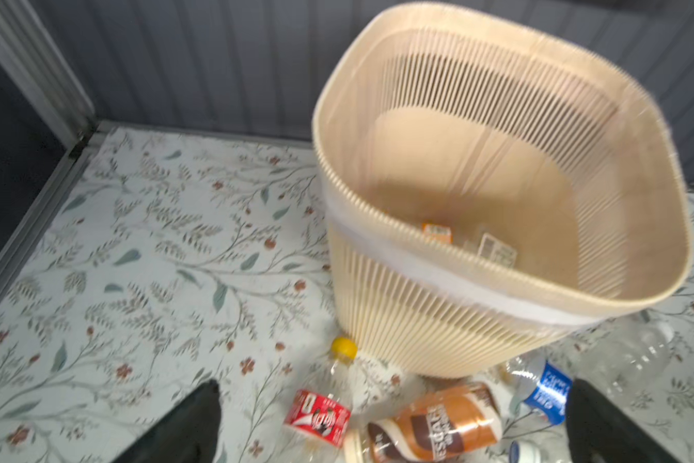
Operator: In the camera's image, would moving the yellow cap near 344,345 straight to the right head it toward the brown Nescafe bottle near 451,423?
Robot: yes
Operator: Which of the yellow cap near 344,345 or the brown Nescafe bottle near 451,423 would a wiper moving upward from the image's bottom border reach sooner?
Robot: the brown Nescafe bottle
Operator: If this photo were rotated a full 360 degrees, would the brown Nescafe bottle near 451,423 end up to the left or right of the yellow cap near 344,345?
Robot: right
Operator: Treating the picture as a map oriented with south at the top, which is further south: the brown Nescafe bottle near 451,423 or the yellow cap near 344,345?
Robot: the yellow cap
